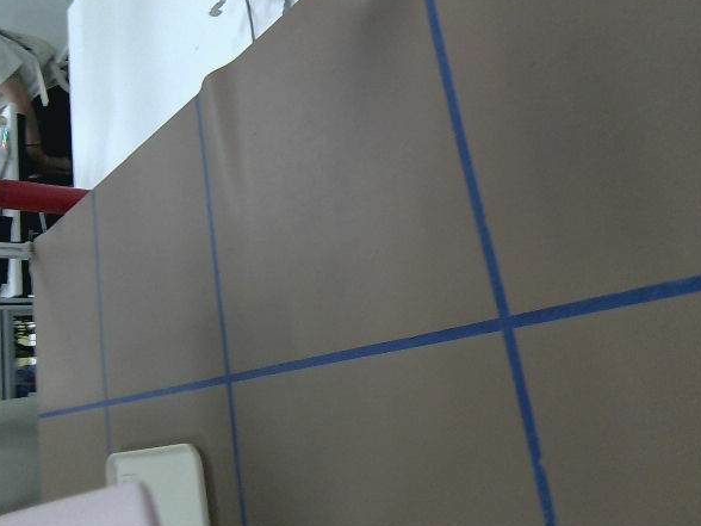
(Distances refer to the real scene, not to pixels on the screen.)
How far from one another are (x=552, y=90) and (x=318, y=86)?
0.889 ft

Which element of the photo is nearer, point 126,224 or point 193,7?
point 126,224

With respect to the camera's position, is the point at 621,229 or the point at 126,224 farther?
the point at 126,224

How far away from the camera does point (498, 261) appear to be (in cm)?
43.2

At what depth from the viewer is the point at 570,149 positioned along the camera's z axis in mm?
393

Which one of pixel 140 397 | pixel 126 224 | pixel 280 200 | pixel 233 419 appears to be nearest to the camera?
pixel 280 200

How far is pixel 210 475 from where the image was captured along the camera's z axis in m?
0.722

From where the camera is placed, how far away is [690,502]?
13.15 inches

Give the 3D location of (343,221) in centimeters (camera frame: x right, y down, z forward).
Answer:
(-0.7, -4.2, 55.8)

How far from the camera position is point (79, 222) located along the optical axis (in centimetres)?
110.0

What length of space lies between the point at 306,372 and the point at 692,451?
0.361m

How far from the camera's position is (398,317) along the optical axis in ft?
1.649

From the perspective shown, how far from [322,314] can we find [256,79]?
30.9 cm

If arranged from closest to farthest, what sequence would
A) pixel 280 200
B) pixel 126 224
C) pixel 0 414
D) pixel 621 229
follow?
pixel 621 229 < pixel 280 200 < pixel 126 224 < pixel 0 414

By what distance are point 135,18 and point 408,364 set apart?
1.069m

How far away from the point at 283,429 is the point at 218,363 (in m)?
0.149

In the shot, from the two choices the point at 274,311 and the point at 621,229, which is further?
the point at 274,311

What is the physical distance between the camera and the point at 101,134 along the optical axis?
130.0 cm

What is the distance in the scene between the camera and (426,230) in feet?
1.585

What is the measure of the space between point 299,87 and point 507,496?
0.456 metres

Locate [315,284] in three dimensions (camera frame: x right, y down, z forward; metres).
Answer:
(-0.037, 0.023, 0.586)

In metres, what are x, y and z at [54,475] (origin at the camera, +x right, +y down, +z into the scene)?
(-0.619, 0.443, 1.159)

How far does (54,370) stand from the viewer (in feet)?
3.878
